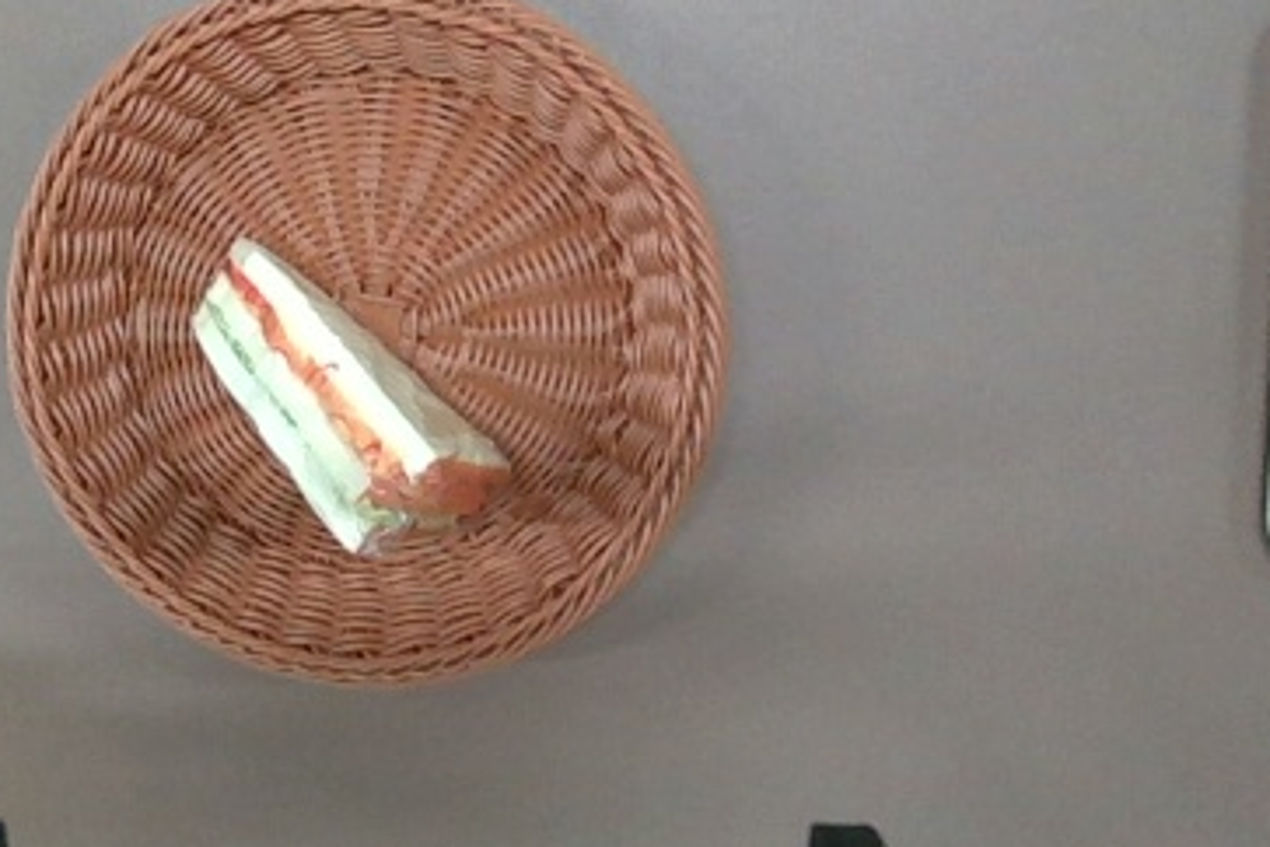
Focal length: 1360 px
Q1. To slide the sandwich away from the centre of the photo, which side of it should I push, left or right?
A1. right

Q2. Where, left or right, would the sandwich be in a top-bottom flipped copy of the picture?
A2. left

